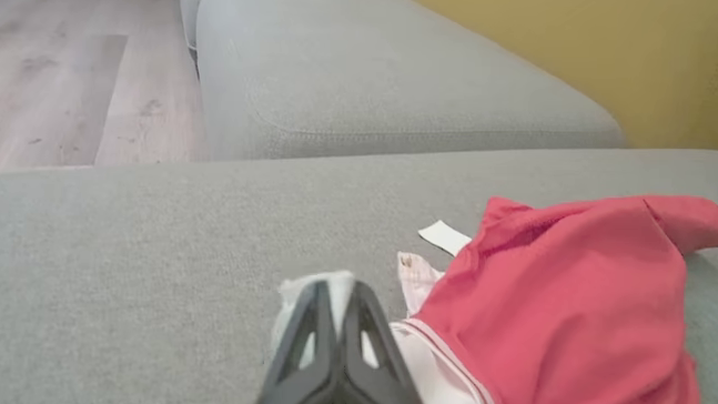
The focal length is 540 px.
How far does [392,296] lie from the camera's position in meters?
0.298

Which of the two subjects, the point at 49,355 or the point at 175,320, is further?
the point at 175,320

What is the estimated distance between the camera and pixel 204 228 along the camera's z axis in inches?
13.58

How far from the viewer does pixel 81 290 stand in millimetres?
279

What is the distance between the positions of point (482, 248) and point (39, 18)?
2.540 m

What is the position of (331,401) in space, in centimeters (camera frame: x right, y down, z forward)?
(-0.4, 2.8, 7.5)

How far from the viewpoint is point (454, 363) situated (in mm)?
198

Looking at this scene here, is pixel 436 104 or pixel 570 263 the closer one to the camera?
pixel 570 263

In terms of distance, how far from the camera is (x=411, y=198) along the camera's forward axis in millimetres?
409

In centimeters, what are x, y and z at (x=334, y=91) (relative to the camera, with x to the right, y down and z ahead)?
(-3.2, -13.9, 70.3)

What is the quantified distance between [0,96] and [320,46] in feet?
3.722

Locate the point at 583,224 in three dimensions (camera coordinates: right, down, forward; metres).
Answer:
(0.110, 0.011, 0.270)

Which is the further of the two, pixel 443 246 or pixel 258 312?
pixel 443 246

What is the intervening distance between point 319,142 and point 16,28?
2038 mm

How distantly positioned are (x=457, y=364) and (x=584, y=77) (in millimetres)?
856

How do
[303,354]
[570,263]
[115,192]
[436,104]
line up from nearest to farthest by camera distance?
[303,354], [570,263], [115,192], [436,104]

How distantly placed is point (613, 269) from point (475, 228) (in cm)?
12.4

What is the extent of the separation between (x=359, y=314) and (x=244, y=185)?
13.11 inches

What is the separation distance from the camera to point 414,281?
281 mm

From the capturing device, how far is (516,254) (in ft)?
0.854

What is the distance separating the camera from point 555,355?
0.213 metres

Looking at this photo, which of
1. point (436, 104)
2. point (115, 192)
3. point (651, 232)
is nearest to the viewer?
point (651, 232)

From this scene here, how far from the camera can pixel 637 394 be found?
200 millimetres
